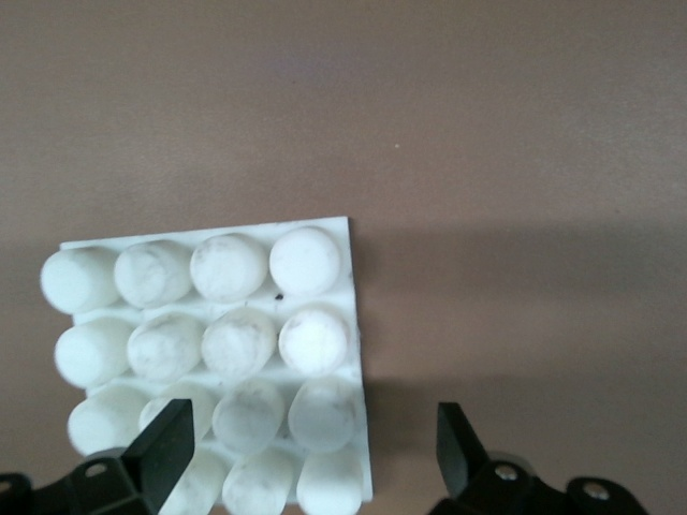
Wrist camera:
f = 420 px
> Is point (196, 267) less than 23 centimetres away from where the picture was taken?
yes
> What's the 3D distance point (500, 225) to point (311, 387)? Use centimeters. A rough figure will do.
about 10 centimetres
> Tell me the distance between point (196, 267) and point (497, 369). Use centimeters. A rough figure will do.
about 13 centimetres
